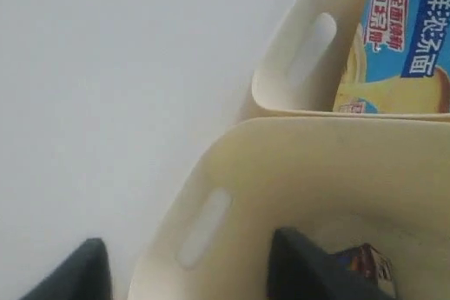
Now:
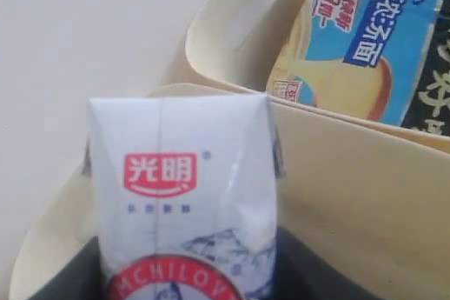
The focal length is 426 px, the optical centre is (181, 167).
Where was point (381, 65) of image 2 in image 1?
[438, 73]
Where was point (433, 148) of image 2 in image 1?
out of view
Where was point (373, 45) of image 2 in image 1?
[427, 57]
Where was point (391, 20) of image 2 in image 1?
[440, 32]
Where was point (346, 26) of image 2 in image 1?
[398, 46]
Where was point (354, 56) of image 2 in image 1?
[411, 70]
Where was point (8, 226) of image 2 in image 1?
[119, 259]
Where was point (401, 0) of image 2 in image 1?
[447, 13]
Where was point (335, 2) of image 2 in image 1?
[383, 28]
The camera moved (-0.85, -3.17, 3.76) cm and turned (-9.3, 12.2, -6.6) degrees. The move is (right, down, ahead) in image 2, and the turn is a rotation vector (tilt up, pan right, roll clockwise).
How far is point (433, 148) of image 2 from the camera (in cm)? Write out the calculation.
Same point in image 1: out of view, so can't triangulate
Estimated depth: about 17.8 cm
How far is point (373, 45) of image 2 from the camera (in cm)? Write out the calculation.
Same point in image 1: (427, 57)
Lens distortion: small
With the camera's turn undone = (427, 57) rotated by (9.3, -12.2, 6.6) degrees = (340, 17)
Shift in x = 340 - 373 = -33 px
Pixels from centre = 340 - 181 = 159 px
Depth = (focal length * move right - pixels from centre * move ahead) / shift = (426 * (-0.85) - 159 * 3.76) / (-33) = (-362.1 - 597.84) / (-33) = -959.94 / (-33) = 29.1 cm
